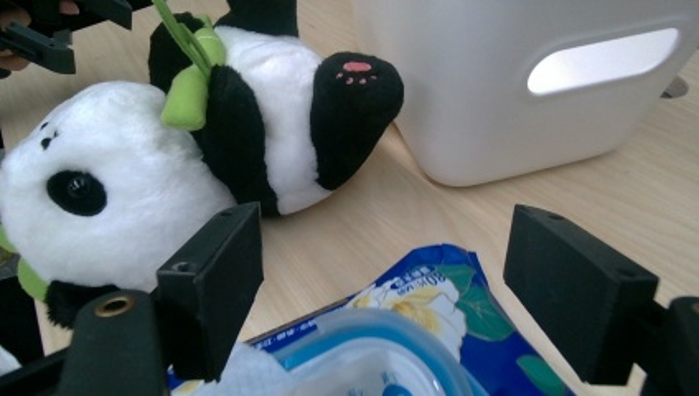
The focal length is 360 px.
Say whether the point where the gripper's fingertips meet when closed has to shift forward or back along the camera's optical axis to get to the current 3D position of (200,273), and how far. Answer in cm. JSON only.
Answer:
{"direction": "back", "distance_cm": 4.8}

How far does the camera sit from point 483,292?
154 millimetres

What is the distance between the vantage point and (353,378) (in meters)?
0.125

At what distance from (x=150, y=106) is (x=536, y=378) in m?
0.216

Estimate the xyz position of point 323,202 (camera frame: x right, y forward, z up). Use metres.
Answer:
(-0.019, 0.271, -0.003)

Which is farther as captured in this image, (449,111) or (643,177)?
(643,177)

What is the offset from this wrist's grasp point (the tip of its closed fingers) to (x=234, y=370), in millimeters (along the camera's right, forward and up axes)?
(-48, 9, -52)

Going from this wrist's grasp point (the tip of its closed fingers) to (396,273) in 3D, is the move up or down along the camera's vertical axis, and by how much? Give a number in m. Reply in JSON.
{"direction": "down", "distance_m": 0.028}

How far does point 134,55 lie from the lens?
43.2 centimetres

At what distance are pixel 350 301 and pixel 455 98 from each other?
137 mm

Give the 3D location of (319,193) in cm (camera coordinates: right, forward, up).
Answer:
(-1.9, 22.6, 0.3)

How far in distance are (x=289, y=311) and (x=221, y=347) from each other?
155 millimetres

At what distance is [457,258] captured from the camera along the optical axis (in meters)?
0.169

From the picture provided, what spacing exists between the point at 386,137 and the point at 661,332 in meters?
0.261

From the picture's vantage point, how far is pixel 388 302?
145 mm

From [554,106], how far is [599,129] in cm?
5.6

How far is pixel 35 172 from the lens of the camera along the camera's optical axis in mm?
168

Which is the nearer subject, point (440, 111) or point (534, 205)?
point (440, 111)

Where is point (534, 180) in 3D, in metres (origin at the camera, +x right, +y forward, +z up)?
(0.141, 0.270, 0.013)

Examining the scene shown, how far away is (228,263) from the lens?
7.5 centimetres

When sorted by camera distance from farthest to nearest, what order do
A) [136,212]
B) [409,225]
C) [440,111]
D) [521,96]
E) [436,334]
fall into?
1. [409,225]
2. [440,111]
3. [521,96]
4. [136,212]
5. [436,334]

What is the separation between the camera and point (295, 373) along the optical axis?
125 mm

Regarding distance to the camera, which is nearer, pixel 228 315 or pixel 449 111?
pixel 228 315

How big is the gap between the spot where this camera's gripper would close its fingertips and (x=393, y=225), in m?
0.144

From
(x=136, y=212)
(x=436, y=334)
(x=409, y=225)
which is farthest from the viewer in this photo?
(x=409, y=225)

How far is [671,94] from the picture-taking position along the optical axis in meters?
0.321
